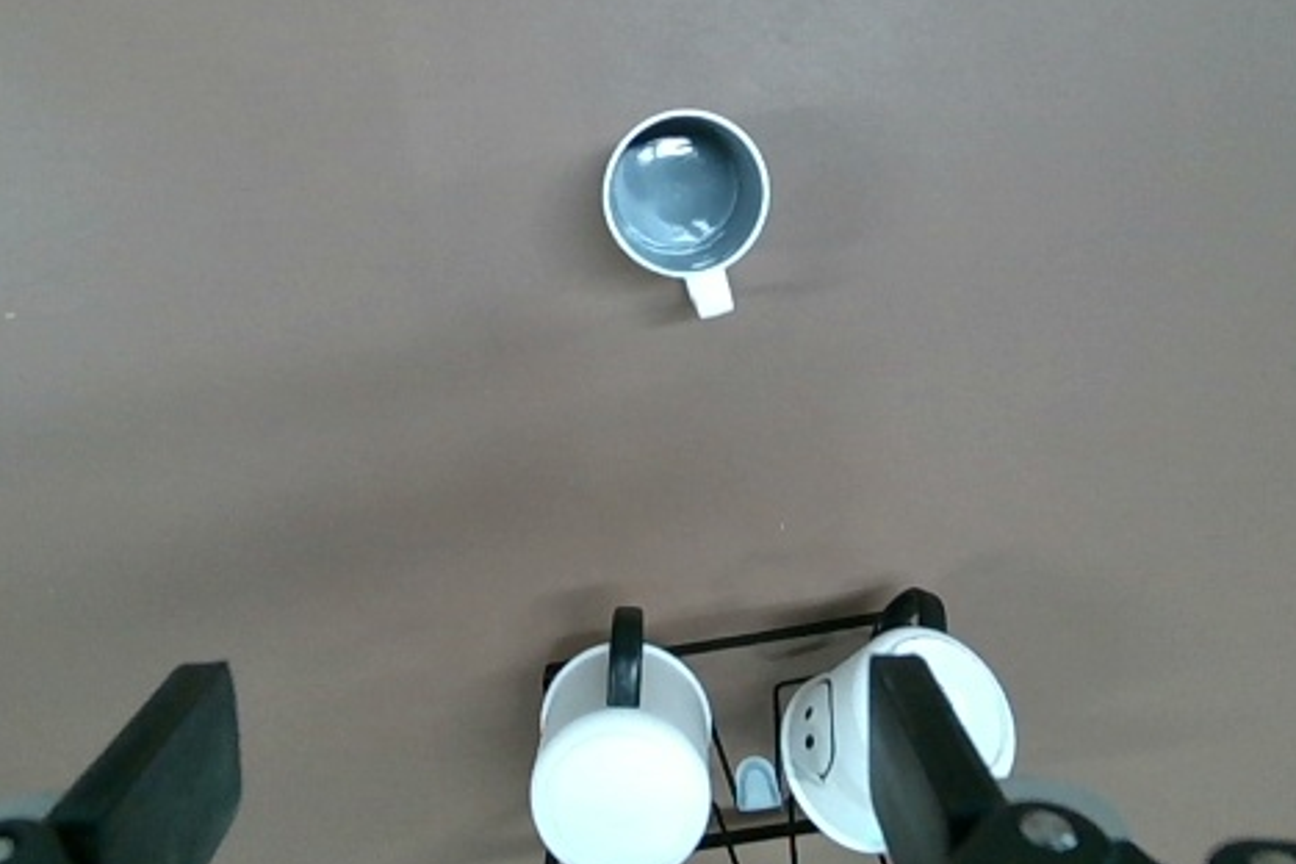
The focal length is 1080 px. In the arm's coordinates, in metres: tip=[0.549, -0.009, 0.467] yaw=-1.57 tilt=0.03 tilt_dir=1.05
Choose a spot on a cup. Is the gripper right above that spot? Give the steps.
Cup: at (688, 186)
Spot straight below the gripper: (620, 309)
Error right in the picture ≈ 0.038 m
Error up in the picture ≈ 0.071 m
Picture right, in the arm's axes = (cos(yaw), sin(yaw)) = (cos(-1.57), sin(-1.57)) = (0.001, -1.000)
Picture up, in the arm's axes = (-sin(yaw), cos(yaw)) = (1.000, 0.001)
Move = error right * picture right + error up * picture up = 0.038 * (0.001, -1.000) + 0.071 * (1.000, 0.001) = (0.071, -0.038) m
Target = tip + move = (0.549, -0.009) + (0.071, -0.038) = (0.620, -0.047) m
Length of the move = sqrt(0.071^2 + (-0.038)^2) = 0.081 m
Lined up (within 0.02 m)? 0.081 >= 0.02, so no
